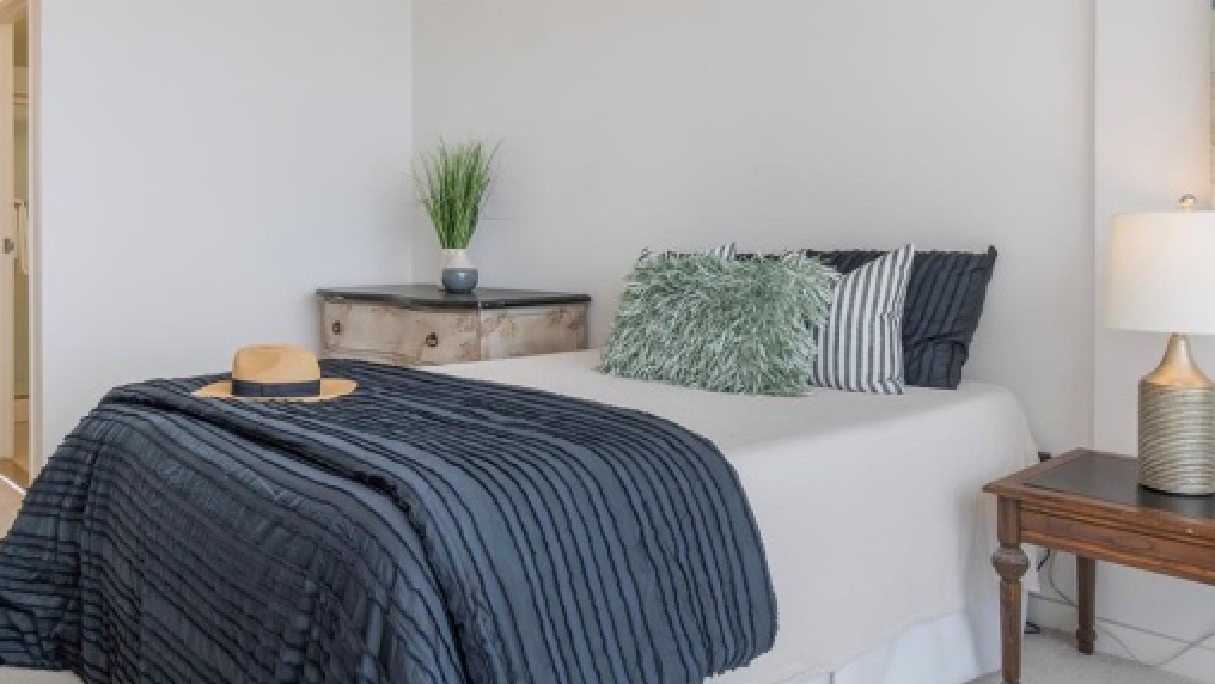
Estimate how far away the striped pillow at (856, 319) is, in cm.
274.6
